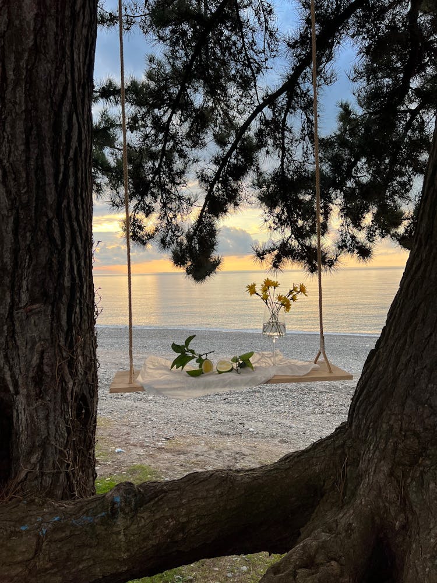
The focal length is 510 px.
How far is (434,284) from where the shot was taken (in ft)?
3.81

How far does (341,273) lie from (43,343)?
36061 millimetres

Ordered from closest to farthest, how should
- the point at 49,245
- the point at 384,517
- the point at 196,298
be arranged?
the point at 384,517 < the point at 49,245 < the point at 196,298

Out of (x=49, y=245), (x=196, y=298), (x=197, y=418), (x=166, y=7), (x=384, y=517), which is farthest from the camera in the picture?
(x=196, y=298)

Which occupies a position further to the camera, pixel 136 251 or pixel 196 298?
pixel 196 298

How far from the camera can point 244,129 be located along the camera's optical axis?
143 inches

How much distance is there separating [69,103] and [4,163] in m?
0.23

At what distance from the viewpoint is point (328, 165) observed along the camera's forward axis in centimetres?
376

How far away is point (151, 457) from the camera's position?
318cm

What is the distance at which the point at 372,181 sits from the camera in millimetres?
3711

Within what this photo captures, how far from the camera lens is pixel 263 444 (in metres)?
3.46

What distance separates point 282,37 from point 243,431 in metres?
2.81

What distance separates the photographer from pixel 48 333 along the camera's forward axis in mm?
1322

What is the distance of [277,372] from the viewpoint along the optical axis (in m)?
2.06

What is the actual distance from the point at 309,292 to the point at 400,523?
21611mm

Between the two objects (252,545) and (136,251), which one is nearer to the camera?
(252,545)

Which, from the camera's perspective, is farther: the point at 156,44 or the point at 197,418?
the point at 197,418

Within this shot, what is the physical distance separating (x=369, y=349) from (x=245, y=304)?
9982mm

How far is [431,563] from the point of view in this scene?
99 cm

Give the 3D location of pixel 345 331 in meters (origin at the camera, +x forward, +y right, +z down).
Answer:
(10.44, 2.57, 0.81)

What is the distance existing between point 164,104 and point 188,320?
33.4 feet

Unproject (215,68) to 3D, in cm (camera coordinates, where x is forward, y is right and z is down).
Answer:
(363, -2, -157)

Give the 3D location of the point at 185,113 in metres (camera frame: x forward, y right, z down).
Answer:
(3.67, -0.23, -1.27)
